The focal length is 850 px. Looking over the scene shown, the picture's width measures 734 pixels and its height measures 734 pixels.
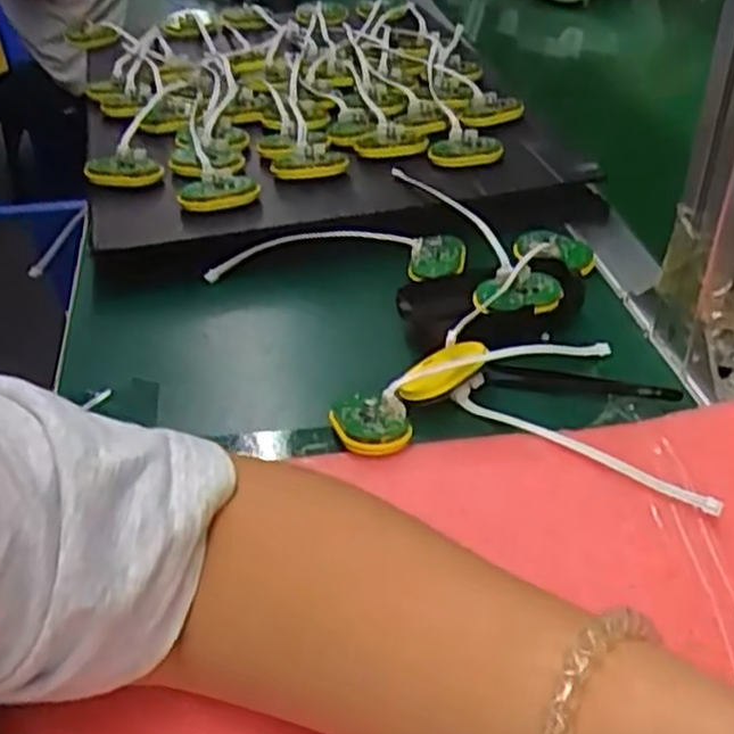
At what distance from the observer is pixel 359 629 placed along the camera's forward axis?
26.2 centimetres

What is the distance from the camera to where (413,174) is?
62.2 cm

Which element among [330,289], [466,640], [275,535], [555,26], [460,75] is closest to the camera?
[466,640]

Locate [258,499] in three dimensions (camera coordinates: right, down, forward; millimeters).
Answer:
(-37, 46, 293)

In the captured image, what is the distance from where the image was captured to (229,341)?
591 millimetres

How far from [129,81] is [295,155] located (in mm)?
220

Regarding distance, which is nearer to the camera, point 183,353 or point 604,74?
point 183,353

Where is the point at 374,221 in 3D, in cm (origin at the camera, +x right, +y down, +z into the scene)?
(0.6, -9.7, 57.0)

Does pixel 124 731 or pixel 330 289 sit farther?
pixel 330 289

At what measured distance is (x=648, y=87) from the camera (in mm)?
1247

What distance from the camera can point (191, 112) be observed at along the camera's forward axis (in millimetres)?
708

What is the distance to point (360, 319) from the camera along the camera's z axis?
58.5 centimetres

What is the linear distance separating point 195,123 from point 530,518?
45.2cm

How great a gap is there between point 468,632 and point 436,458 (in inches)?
7.30

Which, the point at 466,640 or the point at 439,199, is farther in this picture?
the point at 439,199

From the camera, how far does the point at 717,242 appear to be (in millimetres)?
431

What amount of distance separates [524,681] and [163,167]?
0.51m

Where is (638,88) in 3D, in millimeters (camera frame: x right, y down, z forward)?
(403, -412, 1259)

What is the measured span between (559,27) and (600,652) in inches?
43.63

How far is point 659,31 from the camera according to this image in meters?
1.12

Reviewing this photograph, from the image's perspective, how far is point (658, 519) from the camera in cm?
38.2

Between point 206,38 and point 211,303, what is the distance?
0.42m

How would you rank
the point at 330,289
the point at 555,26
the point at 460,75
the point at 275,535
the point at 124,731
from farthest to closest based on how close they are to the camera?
the point at 555,26, the point at 460,75, the point at 330,289, the point at 124,731, the point at 275,535
